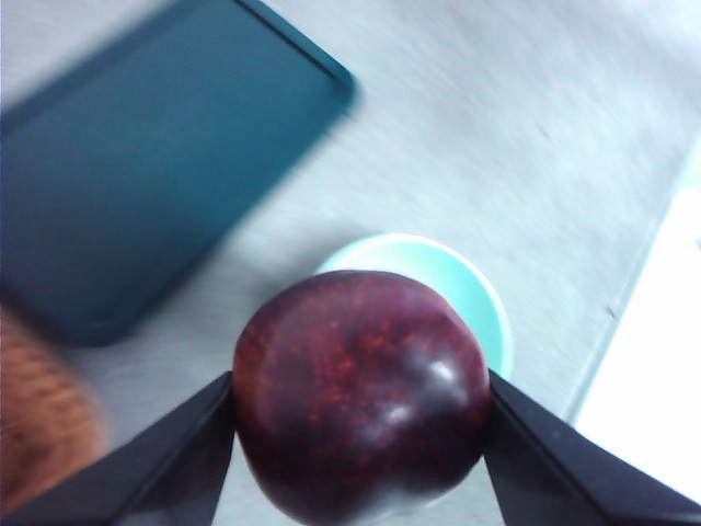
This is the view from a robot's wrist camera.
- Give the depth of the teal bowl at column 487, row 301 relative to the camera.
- 29.7 cm.
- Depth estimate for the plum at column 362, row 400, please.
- 9.8 cm.
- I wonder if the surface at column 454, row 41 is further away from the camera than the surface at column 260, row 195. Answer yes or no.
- Yes.
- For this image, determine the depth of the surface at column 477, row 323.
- 30.5 cm.
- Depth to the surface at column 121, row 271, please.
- 30.0 cm.
